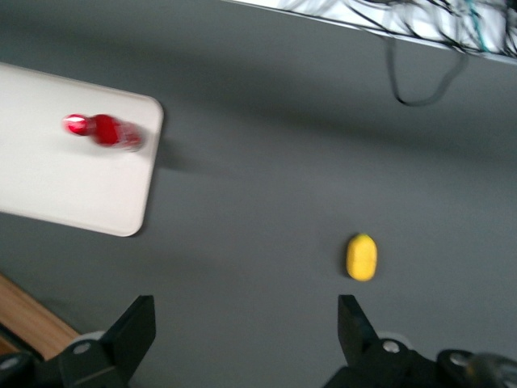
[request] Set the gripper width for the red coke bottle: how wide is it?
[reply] About 4.4 cm.
